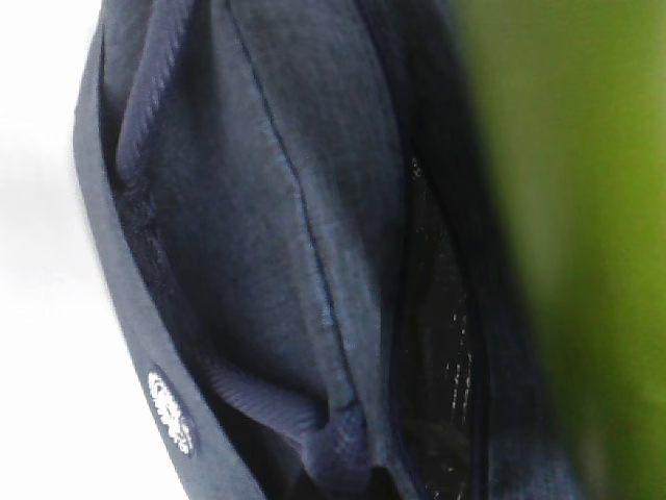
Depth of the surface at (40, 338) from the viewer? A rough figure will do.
258 mm

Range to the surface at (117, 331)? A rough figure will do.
269 mm

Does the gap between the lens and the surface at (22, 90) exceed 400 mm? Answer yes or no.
no

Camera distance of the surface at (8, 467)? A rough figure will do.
244 mm

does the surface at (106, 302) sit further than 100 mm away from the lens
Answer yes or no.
yes

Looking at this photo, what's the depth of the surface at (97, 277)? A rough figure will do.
270 mm

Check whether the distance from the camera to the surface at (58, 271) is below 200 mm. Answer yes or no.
no

